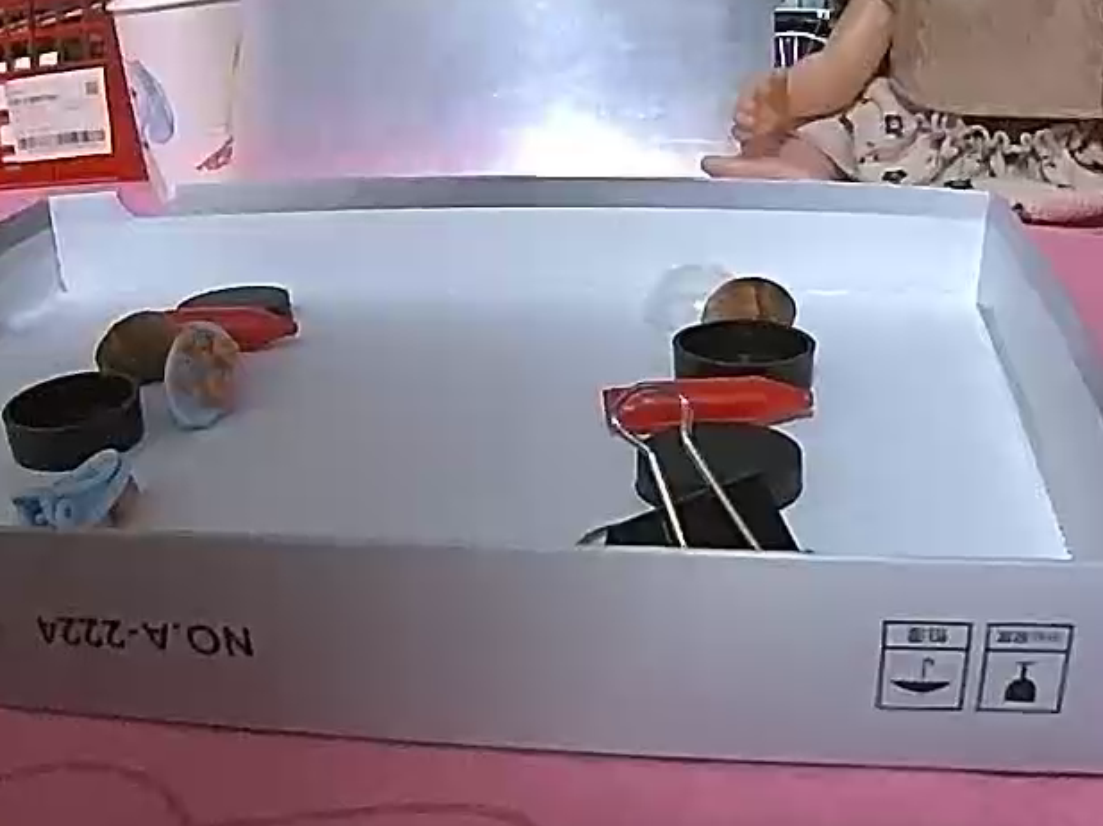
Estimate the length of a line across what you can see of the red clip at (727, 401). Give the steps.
Real span: about 4.5 cm
Edges: (608, 413), (807, 393)
Apparent span = sqrt((807 - 608)^2 + (413 - 393)^2) = 200 px
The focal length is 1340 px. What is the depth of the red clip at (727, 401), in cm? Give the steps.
Distance from the camera = focal length * real span / apparent span = 1340 * 4.5 / 200 = 30.1 cm
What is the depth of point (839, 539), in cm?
25.6
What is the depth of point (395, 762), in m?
0.19
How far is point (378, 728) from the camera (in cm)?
19.6
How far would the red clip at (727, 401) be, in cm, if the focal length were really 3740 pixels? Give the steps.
Distance from the camera = focal length * real span / apparent span = 3740 * 4.5 / 200 = 84.2 cm
